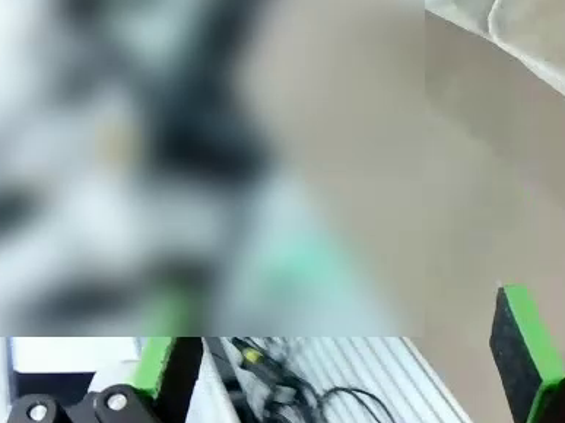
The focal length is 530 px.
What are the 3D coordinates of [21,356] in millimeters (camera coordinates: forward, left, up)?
(1074, 596, -331)

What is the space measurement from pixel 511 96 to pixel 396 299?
0.260 meters

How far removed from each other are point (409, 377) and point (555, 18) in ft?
1.782

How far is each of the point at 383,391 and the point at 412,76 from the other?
0.478 meters

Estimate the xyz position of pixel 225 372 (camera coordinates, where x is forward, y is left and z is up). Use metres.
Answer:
(1.134, 0.131, -0.355)

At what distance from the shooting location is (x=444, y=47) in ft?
1.865

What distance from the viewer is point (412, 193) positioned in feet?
1.937

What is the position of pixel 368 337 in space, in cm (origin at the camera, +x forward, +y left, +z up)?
(82.3, -13.4, -20.3)

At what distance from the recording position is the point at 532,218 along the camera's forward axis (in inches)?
17.97

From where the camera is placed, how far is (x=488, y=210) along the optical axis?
0.500m

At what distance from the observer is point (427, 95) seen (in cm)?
58.8

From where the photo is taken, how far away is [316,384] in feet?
3.021

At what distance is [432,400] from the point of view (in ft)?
2.303

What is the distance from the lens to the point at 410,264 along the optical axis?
582 mm

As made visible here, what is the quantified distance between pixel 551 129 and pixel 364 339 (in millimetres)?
494

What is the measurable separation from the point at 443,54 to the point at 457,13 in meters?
0.162

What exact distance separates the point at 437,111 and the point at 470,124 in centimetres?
5.2

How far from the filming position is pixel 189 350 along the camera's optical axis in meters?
0.127
